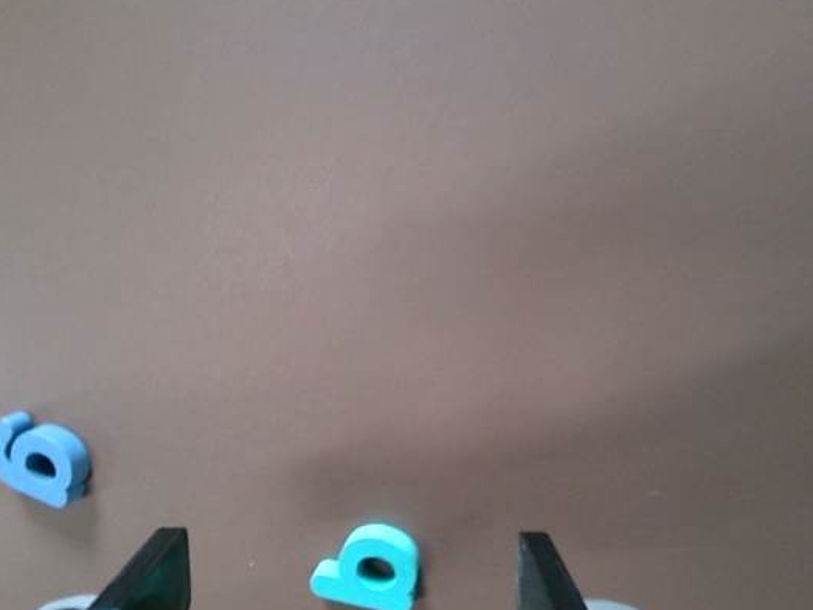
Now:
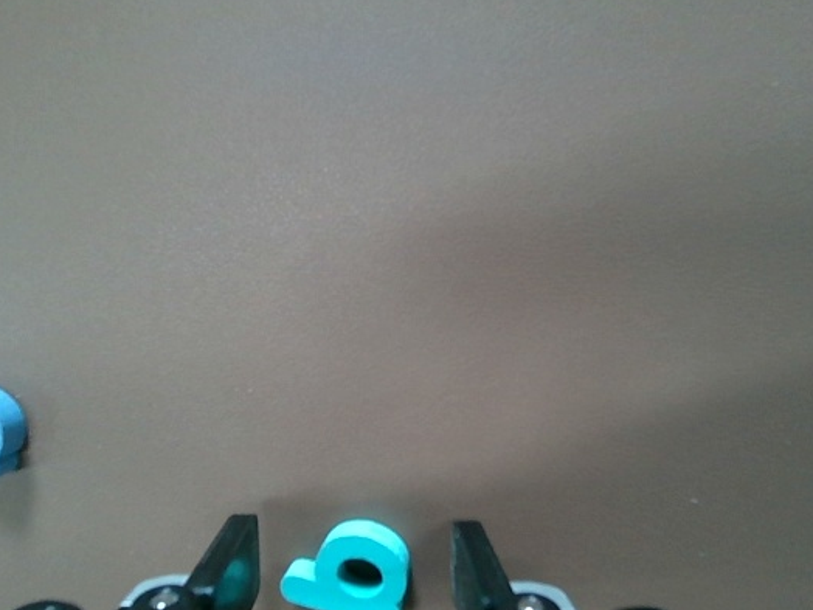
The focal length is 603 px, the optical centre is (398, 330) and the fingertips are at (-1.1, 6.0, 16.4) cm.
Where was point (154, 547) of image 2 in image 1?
[202, 555]
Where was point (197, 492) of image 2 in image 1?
[236, 506]
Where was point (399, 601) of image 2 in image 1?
[411, 591]
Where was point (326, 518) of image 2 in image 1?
[345, 523]
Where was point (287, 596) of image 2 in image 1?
[316, 592]
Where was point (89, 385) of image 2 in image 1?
[140, 421]
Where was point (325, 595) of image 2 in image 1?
[347, 589]
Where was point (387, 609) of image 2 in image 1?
[400, 598]
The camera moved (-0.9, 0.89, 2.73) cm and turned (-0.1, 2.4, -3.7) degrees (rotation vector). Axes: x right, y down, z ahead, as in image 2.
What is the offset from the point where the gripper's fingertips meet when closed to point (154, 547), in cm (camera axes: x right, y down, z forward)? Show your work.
Match in image 1: (202, 555)
Lens distortion: small
Corrected for the turn = (202, 555) rotated by (0.1, -2.4, 3.7) degrees = (159, 543)
Parallax in x = 159 - 154 = 5 px, too small to triangulate
Estimated depth ~ 17.1 cm
Right of the camera = (x - centre x) * depth / focal length = (154 - 398) * 17.1 / 603 = -6.9 cm
Down from the camera = (y - centre y) * depth / focal length = (547 - 330) * 17.1 / 603 = 6.2 cm
Offset = (right, down, depth) - fingertips = (-6.9, 6.2, 17.1) - (-1.1, 6.0, 16.4) = (-5.8, 0.2, 0.7) cm
Is that point where the fingertips would close? no
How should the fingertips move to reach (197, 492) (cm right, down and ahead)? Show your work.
Match in image 1: (236, 506)
Lens distortion: small
Corrected for the turn = (236, 506) rotated by (0.1, -2.4, 3.7) degrees = (198, 495)
Parallax in y = 495 - 492 = 3 px, too small to triangulate
Estimated depth ~ 16.5 cm
Right of the camera = (x - centre x) * depth / focal length = (197 - 398) * 16.5 / 603 = -5.5 cm
Down from the camera = (y - centre y) * depth / focal length = (492 - 330) * 16.5 / 603 = 4.4 cm
Offset = (right, down, depth) - fingertips = (-5.5, 4.4, 16.5) - (-1.1, 6.0, 16.4) = (-4.4, -1.6, 0.1) cm
Is that point where the fingertips would close? maybe
